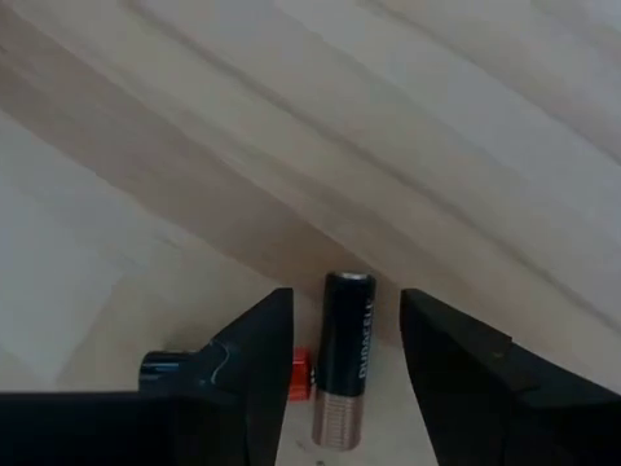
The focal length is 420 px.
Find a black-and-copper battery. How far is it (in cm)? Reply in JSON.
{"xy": [346, 350], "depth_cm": 11.3}
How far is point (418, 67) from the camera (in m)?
0.119
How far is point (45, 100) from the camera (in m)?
0.132
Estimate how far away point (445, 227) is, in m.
0.120
